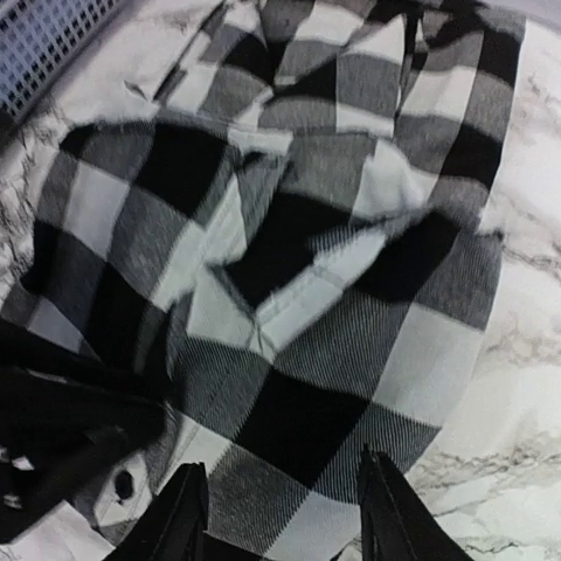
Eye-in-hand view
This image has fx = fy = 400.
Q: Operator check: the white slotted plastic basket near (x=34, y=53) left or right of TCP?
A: left
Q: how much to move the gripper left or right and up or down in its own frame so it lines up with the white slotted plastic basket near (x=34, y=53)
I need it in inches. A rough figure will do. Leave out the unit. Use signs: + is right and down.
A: [-7, -6]
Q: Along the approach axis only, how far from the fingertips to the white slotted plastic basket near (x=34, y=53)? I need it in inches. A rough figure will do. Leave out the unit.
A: 10
